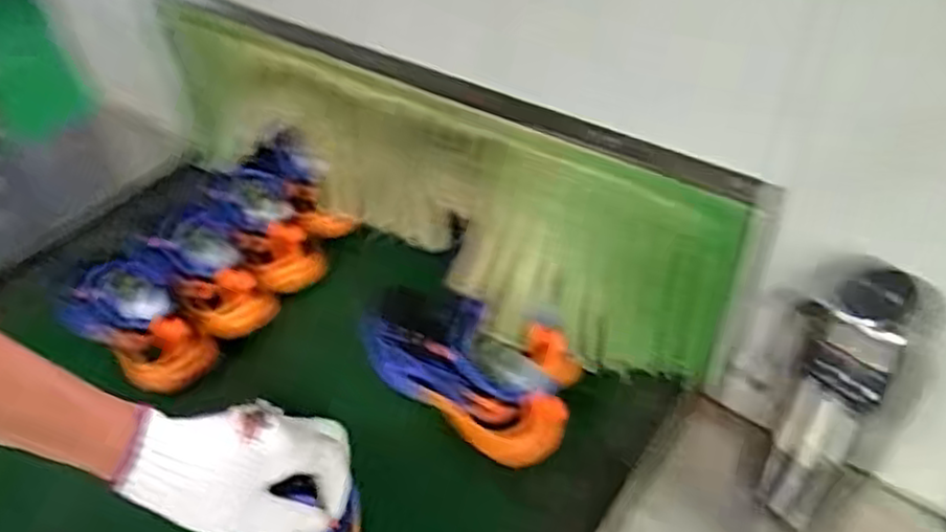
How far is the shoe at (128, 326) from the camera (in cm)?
77.8
